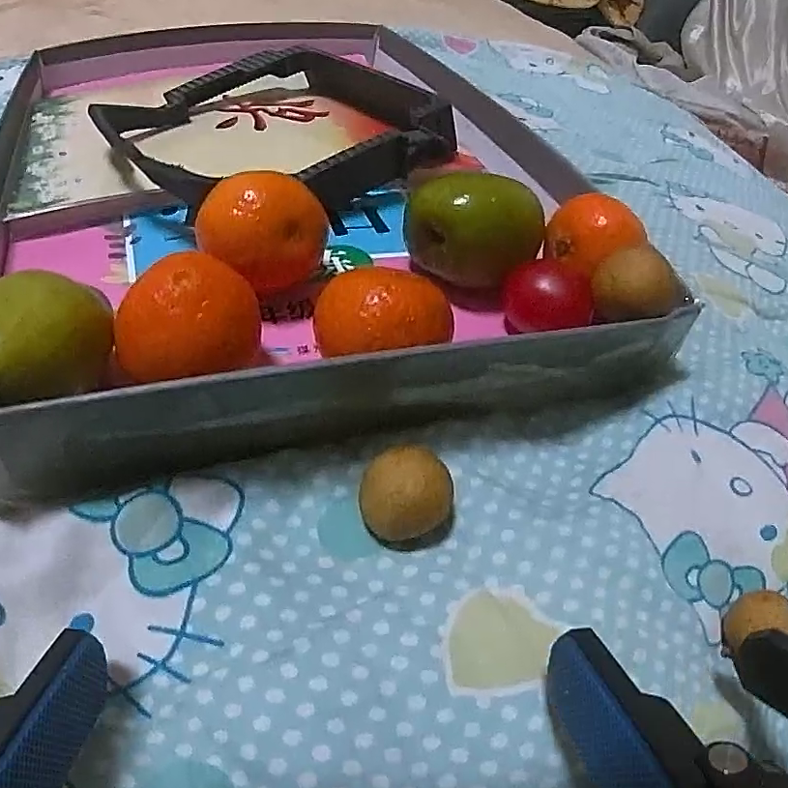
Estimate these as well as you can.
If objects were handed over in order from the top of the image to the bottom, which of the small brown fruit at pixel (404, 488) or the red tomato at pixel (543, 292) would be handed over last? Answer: the small brown fruit
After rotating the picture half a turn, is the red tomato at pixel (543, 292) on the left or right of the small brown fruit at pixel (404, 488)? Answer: left
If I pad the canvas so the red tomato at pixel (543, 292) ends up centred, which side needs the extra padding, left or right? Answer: right
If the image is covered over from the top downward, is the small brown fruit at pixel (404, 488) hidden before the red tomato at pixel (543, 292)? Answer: no
